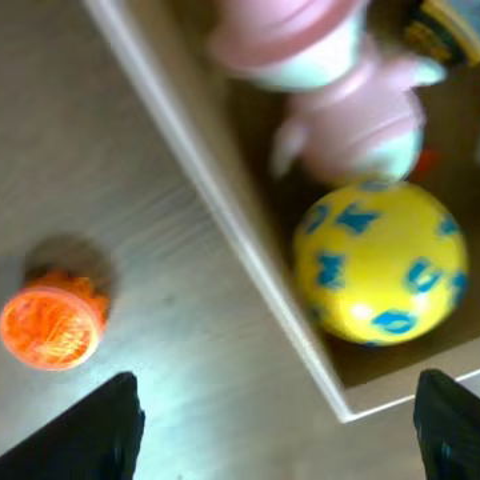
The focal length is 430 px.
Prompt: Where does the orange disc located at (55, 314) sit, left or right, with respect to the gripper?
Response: left

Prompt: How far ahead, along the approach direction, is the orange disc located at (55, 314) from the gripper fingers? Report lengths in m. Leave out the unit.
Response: 0.117

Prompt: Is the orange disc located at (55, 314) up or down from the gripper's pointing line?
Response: down

